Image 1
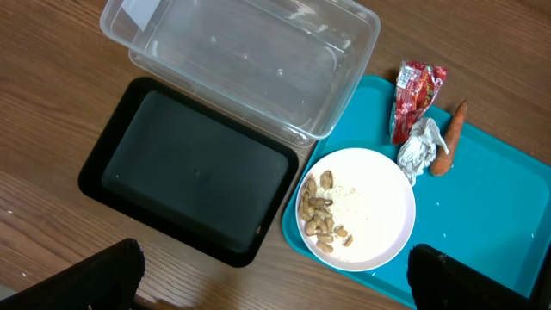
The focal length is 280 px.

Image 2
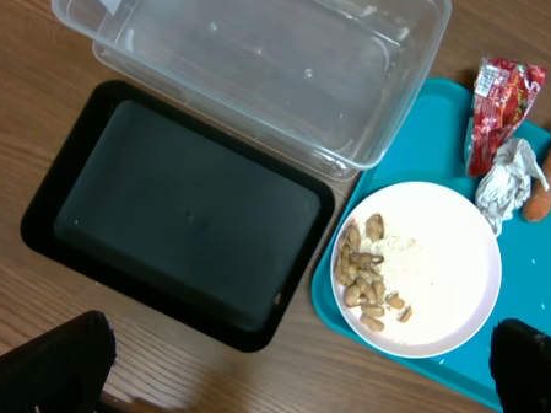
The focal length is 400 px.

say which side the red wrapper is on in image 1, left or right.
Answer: right
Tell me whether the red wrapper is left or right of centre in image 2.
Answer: right
